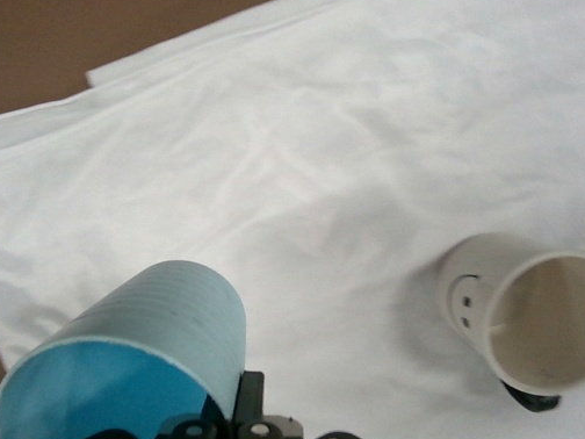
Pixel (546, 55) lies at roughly 356 mm from the camera.
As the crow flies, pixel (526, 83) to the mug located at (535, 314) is 176 mm.
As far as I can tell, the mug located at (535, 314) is 352 mm from the camera.
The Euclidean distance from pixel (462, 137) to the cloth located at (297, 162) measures 127 mm.
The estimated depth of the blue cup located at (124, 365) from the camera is 200 mm.
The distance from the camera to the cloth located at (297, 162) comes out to 336 mm.
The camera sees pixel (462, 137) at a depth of 351 mm.
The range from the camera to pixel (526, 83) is 355 mm.
